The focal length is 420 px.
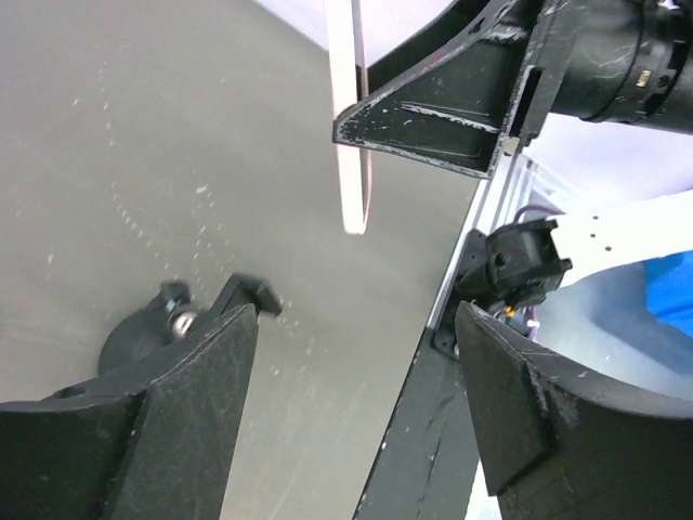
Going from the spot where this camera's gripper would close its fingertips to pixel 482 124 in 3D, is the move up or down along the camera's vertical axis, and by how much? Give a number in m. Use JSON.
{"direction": "up", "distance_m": 0.083}

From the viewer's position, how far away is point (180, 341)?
4.26 inches

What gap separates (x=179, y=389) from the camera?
8.7 centimetres

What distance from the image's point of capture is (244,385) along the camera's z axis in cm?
13.4

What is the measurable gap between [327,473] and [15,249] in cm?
36.1

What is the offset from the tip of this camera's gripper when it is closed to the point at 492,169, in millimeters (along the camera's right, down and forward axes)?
(66, -63, 54)

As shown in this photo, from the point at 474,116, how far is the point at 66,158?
42.7 cm

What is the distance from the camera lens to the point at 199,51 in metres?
0.556

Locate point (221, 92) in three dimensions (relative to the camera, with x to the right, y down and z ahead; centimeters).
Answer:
(-16.8, -21.7, 54.2)

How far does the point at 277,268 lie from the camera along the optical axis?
478 millimetres

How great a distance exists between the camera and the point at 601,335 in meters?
0.636

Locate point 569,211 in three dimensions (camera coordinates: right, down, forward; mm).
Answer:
(375, -85, 727)

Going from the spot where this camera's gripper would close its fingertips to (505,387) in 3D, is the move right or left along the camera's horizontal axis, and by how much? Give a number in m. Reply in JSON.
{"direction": "right", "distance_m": 0.036}

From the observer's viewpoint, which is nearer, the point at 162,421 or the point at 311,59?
the point at 162,421

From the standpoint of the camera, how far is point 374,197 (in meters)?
0.572

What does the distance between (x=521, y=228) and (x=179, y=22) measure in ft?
1.685

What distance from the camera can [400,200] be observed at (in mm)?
587

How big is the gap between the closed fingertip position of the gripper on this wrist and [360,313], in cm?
34.9

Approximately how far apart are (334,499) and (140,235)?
0.327 m

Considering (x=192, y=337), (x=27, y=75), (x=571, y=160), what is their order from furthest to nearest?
(x=571, y=160) → (x=27, y=75) → (x=192, y=337)

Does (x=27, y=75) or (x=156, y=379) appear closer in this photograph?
(x=156, y=379)

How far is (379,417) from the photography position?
45.5cm

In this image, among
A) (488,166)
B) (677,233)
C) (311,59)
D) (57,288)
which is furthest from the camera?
(311,59)

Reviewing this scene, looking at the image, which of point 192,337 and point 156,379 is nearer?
point 156,379

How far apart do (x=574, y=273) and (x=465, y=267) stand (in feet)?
0.535

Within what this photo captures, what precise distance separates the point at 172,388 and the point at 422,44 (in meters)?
0.242

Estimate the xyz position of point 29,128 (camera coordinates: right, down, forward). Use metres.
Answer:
(-0.333, -0.137, 0.432)
